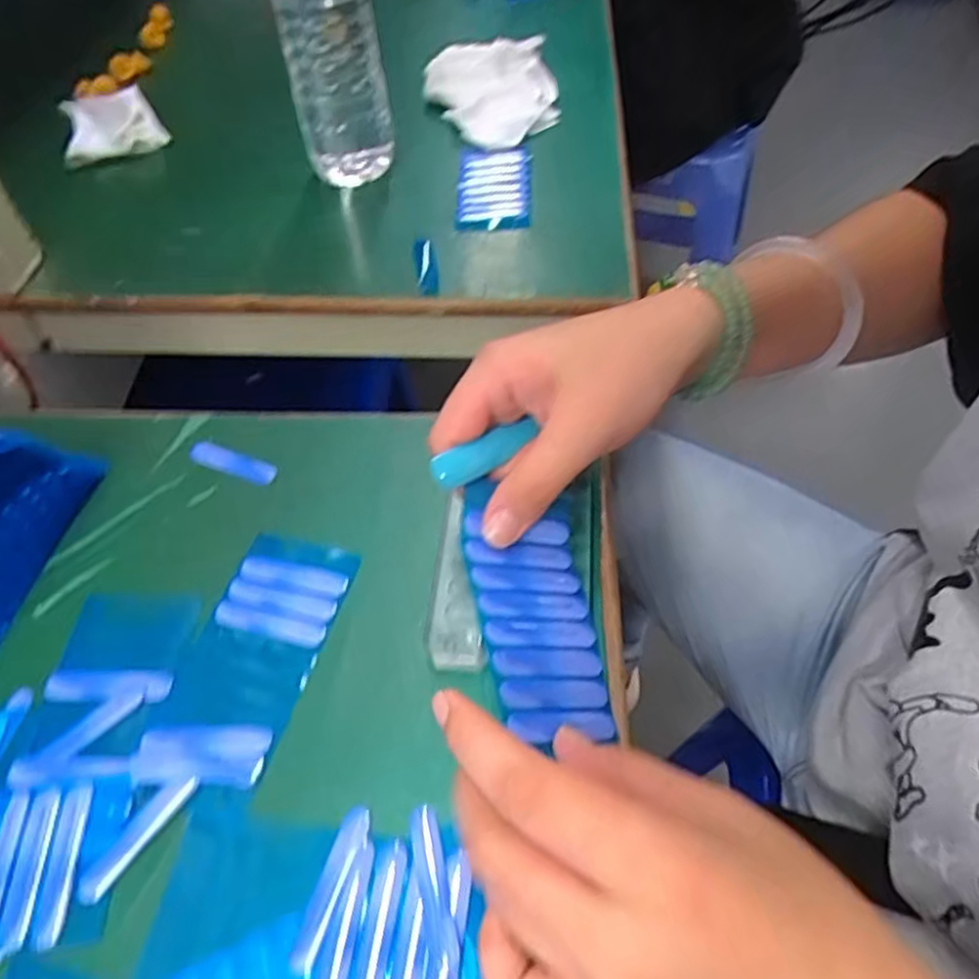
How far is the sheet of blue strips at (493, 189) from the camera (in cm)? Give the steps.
Edge pixels: (493, 151), (493, 231)
True size ≈ 6.0 cm
Size in the image = 231 - 151 = 80 px
Focal length ≈ 690 px
Depth = focal length * true size / size in the image = 690 * 6.0 / 80 = 51.8 cm
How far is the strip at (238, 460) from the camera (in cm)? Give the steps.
Edge pixels: (191, 449), (275, 478)
True size ≈ 4.6 cm
Size in the image = sqrt((275 - 191)^2 + (478 - 449)^2) = 89 px
Depth = focal length * true size / size in the image = 690 * 4.6 / 89 = 35.7 cm
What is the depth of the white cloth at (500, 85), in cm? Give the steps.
Edge pixels: (422, 92), (559, 92)
True size ≈ 11.7 cm
Size in the image = 559 - 422 = 137 px
Depth = focal length * true size / size in the image = 690 * 11.7 / 137 = 58.9 cm
